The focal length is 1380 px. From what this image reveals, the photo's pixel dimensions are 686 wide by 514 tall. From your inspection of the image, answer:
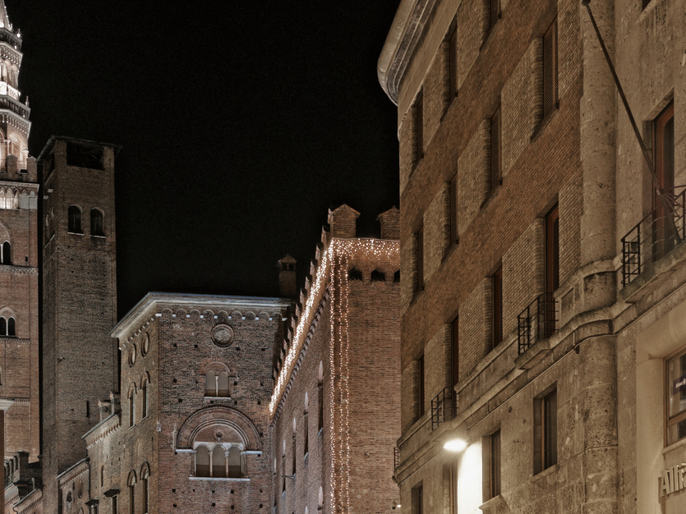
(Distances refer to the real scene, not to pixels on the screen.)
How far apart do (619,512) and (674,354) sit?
7.77 ft

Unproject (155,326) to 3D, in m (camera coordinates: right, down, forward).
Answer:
(-8.98, 3.32, 65.90)

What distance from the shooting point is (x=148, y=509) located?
6430 cm

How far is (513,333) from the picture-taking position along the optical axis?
23.0m

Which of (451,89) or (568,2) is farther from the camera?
(451,89)

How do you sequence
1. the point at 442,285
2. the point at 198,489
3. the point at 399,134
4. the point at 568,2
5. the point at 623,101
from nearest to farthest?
the point at 623,101 → the point at 568,2 → the point at 442,285 → the point at 399,134 → the point at 198,489

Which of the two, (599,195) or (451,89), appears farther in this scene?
(451,89)

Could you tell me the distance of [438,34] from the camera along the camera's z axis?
1166 inches

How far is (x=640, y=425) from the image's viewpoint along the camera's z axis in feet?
57.5

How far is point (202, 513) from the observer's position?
2496 inches

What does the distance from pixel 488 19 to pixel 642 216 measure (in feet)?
28.5

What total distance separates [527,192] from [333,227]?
21.6m

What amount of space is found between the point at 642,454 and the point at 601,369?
156 centimetres

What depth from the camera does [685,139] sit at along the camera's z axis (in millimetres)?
16909

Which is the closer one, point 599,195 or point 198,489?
point 599,195

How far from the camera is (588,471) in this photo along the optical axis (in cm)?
1848

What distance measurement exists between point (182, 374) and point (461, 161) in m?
39.8

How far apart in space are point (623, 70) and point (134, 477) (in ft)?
169

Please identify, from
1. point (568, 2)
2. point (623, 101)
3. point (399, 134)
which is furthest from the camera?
point (399, 134)

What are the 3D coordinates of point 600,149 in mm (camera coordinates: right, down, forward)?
(3565, -1494, 19398)

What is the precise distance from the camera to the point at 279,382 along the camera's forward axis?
6075 cm

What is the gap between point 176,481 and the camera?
63476mm

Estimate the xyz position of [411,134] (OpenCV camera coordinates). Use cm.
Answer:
(159, -287, 3256)
